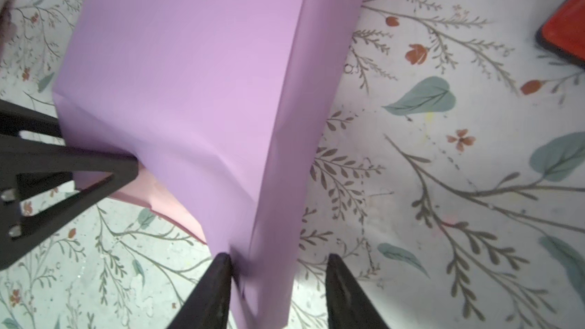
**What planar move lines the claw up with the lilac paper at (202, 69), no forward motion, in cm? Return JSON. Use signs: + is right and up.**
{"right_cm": -3.2, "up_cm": 6.8}

